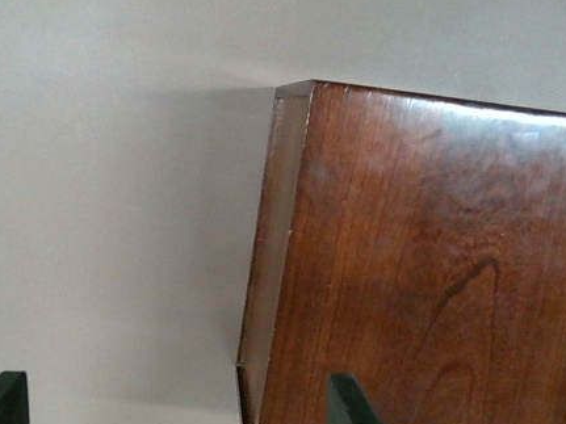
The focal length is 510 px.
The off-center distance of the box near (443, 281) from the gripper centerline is 19.2 centimetres to the right.
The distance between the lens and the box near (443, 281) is 39.5 centimetres.
